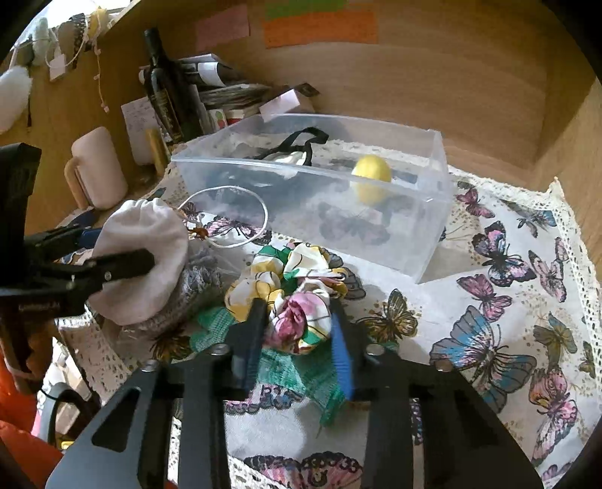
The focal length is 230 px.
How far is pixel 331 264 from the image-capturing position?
6.71 inches

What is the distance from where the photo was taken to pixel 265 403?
0.099 m

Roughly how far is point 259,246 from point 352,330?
121 millimetres

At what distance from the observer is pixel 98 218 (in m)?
0.294

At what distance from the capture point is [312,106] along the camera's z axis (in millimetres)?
349

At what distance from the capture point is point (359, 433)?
8.3cm

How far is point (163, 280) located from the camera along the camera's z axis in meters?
0.127

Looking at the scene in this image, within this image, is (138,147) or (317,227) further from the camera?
(138,147)

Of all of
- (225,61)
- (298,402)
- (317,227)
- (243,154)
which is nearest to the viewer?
(298,402)

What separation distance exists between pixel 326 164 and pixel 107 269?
0.274 meters

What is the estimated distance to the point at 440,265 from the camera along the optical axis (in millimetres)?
162

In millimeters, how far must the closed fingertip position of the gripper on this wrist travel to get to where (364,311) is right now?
44

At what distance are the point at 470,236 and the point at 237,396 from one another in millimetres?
224

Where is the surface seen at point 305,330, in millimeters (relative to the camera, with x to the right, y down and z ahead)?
(4, 36, 100)

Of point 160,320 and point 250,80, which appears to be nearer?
point 160,320

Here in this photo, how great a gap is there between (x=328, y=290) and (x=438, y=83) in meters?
0.363

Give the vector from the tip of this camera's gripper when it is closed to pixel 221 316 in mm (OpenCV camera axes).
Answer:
(-46, 3, 3)

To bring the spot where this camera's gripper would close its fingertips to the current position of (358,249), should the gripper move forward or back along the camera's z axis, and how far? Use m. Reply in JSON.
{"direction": "forward", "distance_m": 0.041}

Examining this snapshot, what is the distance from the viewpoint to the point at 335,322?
3.83 inches

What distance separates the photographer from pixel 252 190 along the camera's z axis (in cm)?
18.2

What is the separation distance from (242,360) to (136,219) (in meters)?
0.131

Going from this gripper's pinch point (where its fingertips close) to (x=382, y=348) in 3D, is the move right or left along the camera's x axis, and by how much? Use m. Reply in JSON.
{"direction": "right", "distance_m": 0.031}

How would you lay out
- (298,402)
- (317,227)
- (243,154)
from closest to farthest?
1. (298,402)
2. (317,227)
3. (243,154)

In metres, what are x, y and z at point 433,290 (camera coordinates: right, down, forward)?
(0.100, 0.029, 0.146)

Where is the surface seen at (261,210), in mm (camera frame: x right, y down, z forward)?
(-29, -34, 195)

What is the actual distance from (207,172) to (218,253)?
7.4 centimetres

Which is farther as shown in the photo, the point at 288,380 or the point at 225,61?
the point at 225,61
